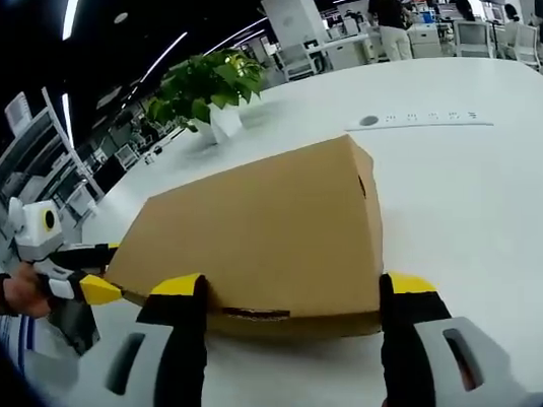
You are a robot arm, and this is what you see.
Given the box at (261, 233) and the round socket plate at (369, 120), the farther one from the lens is the round socket plate.
From the lens, the spot at pixel (168, 140) is about 1.25 m away.
A straight line from the spot at pixel (266, 318) to the spot at pixel (168, 140) would be 1.42 m long.
The spot at pixel (259, 71) appears at a camera distance of 0.60 m.
